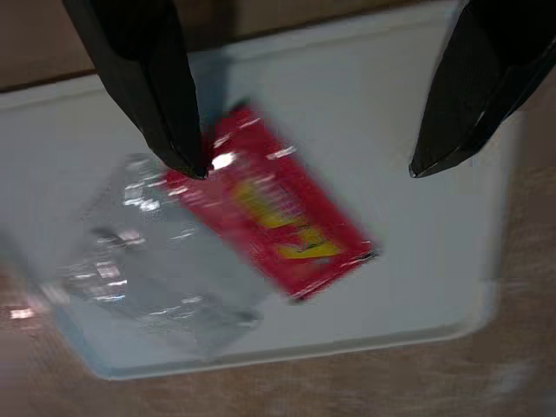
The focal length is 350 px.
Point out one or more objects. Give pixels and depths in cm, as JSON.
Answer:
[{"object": "red packet", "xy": [278, 214], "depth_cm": 13.0}]

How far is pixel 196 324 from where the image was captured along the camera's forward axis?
0.170 metres

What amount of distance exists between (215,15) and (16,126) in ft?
0.255

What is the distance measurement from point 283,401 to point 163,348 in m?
0.086

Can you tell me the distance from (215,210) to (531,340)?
19.0cm

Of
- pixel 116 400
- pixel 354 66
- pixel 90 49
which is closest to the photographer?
pixel 90 49

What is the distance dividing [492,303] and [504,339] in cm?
3.5

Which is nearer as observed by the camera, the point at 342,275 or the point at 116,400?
the point at 342,275

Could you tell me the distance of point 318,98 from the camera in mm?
112

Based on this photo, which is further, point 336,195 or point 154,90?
point 336,195

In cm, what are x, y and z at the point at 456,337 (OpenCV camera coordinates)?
(9.5, 6.5, 18.2)

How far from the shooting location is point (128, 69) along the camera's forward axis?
0.207ft

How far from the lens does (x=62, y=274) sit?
0.149 metres

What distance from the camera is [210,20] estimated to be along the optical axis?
0.332ft

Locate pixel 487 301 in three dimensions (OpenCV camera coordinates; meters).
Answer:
(0.104, 0.043, 0.169)

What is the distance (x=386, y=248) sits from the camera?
0.146 m

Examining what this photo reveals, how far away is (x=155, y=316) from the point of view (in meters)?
0.166

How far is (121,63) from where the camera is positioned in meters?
0.062
